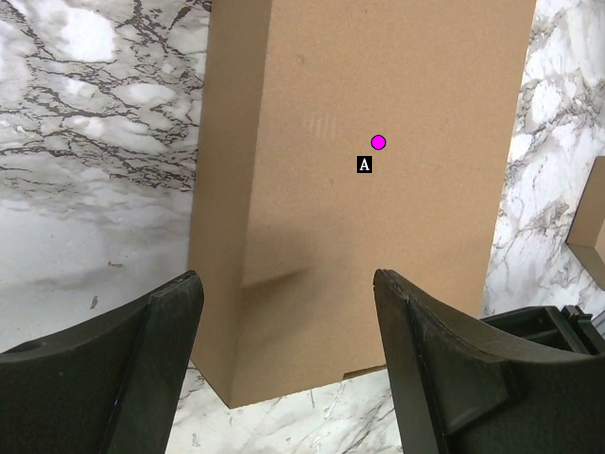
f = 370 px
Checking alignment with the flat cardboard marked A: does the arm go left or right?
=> right
